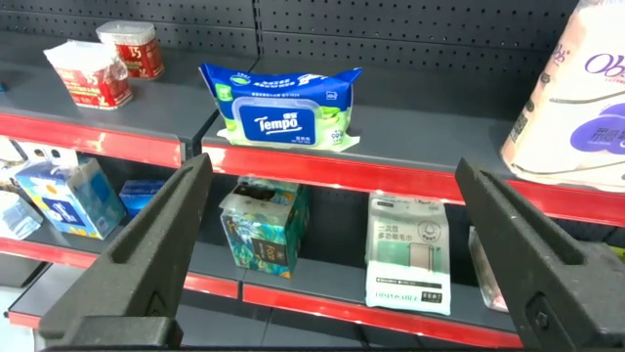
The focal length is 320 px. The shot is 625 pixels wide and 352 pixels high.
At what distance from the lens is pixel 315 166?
426mm

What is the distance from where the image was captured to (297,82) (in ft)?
1.258

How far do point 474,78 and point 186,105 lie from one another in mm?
504

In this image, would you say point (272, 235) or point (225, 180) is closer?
point (272, 235)

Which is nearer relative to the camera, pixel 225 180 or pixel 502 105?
pixel 502 105

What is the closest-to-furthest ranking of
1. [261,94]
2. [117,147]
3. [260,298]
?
[261,94], [117,147], [260,298]

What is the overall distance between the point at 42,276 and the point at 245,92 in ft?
4.019

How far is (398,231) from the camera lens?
722 millimetres

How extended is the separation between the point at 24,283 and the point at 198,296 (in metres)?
0.702

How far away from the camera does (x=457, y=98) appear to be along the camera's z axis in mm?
541

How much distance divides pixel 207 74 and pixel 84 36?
50.8cm

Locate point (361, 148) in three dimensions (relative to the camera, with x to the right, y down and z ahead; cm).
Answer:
(6.5, -4.5, 43.6)

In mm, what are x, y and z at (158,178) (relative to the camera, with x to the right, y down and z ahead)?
(-393, -9, 821)

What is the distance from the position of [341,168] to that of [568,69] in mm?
256

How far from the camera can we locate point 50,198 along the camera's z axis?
2.331 feet

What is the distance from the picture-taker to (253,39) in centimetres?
63.2

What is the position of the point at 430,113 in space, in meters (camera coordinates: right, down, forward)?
(0.182, -0.106, 0.505)

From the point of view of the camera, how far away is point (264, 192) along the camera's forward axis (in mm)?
648

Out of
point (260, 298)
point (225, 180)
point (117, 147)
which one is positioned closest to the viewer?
point (117, 147)

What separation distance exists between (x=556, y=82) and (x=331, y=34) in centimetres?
38.5

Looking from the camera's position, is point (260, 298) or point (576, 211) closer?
point (576, 211)

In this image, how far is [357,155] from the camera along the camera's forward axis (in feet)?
1.392

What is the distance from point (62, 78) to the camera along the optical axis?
47.2 cm
